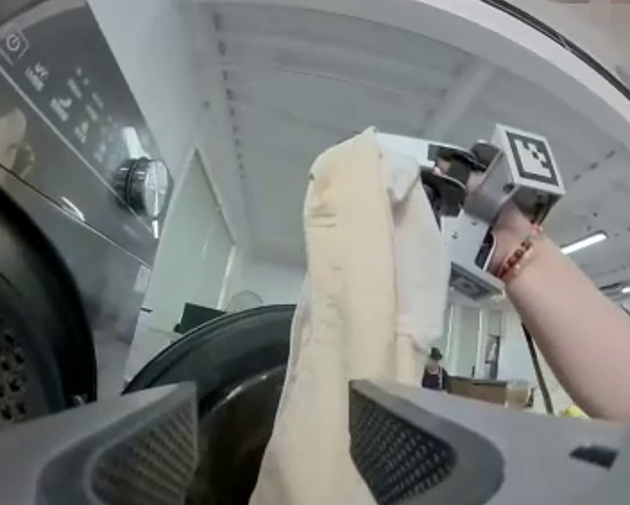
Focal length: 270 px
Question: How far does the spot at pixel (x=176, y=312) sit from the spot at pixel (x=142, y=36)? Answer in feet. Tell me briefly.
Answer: Roughly 9.1ft in a straight line.

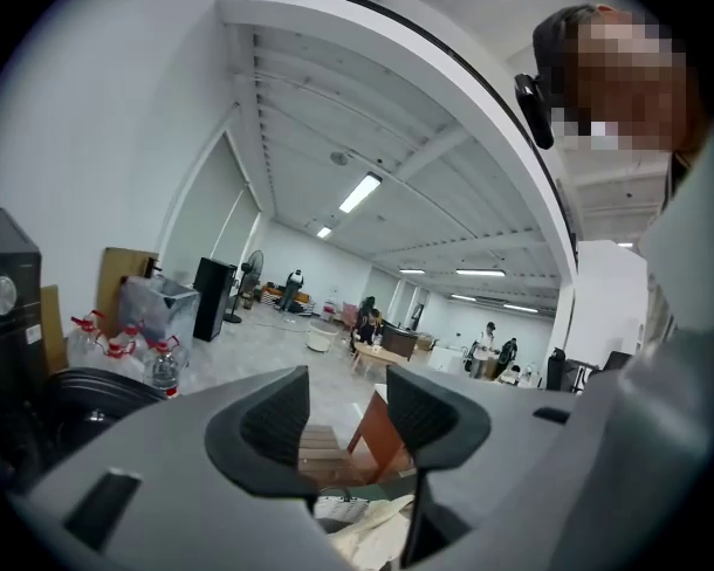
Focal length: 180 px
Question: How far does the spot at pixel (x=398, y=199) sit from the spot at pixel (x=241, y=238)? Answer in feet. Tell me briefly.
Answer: Roughly 12.2ft in a straight line.

